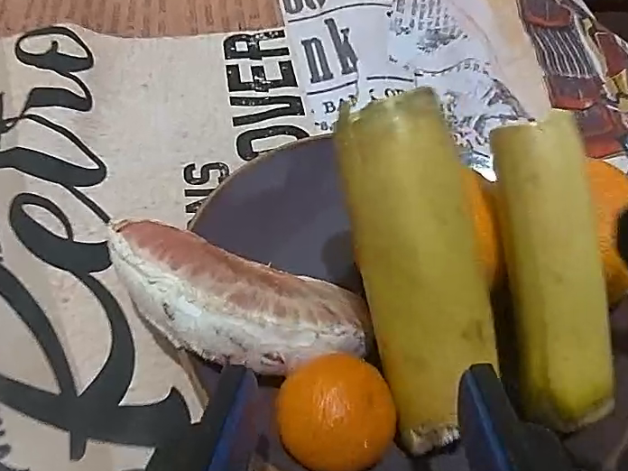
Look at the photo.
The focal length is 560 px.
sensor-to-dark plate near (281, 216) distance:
234 millimetres
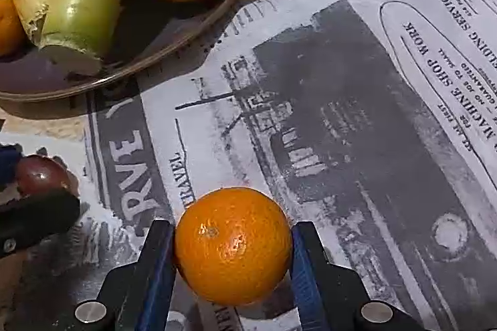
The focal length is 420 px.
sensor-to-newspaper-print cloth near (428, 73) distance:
162 millimetres
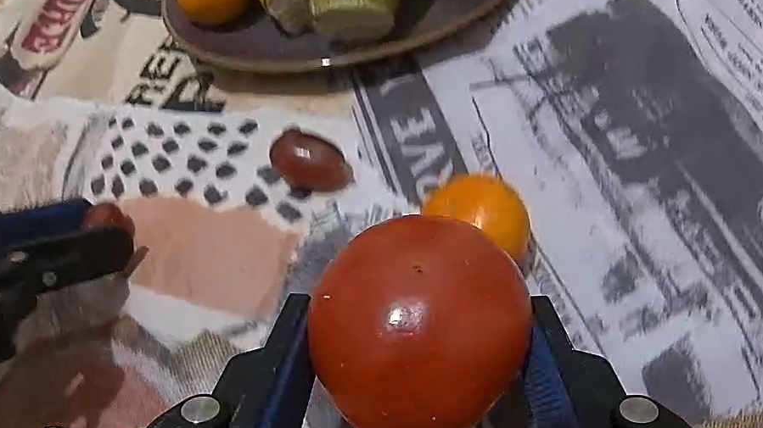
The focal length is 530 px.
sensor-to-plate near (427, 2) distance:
234 millimetres
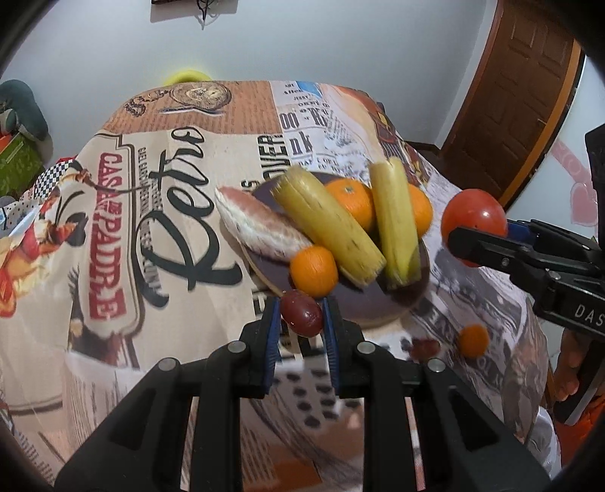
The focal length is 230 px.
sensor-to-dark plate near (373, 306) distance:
175 millimetres
